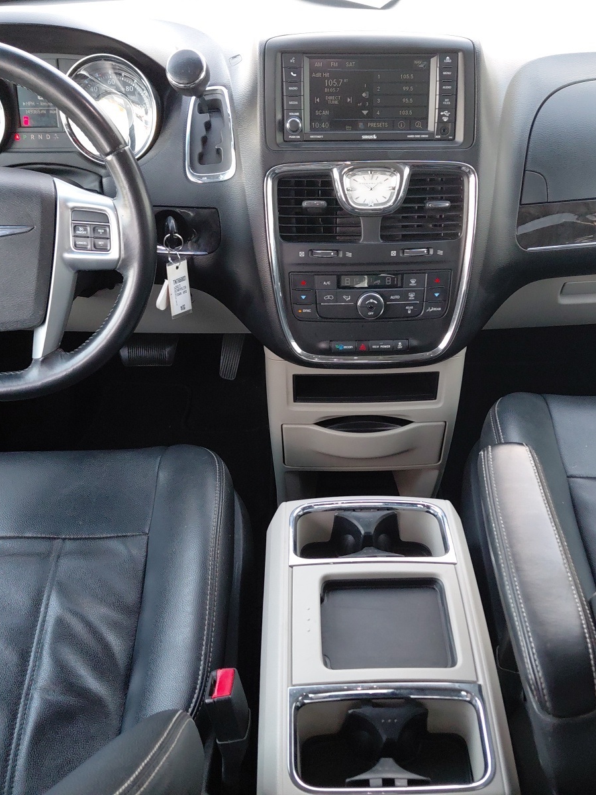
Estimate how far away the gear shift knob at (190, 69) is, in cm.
85.2
